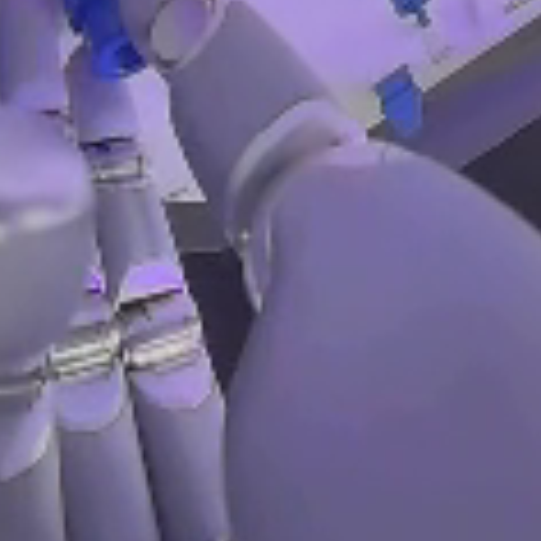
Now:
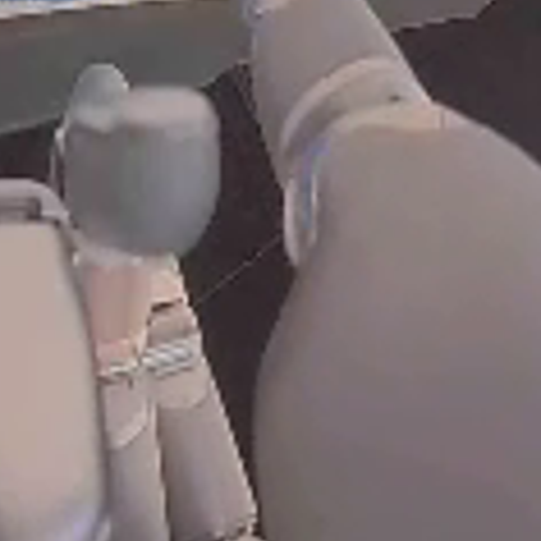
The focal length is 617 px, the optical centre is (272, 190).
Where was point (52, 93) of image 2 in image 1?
out of view
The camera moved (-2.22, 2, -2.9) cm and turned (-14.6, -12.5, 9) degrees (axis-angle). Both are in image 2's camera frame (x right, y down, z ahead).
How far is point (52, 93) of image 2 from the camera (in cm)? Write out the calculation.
In image 1: out of view, so can't triangulate
Depth ~ 24.6 cm
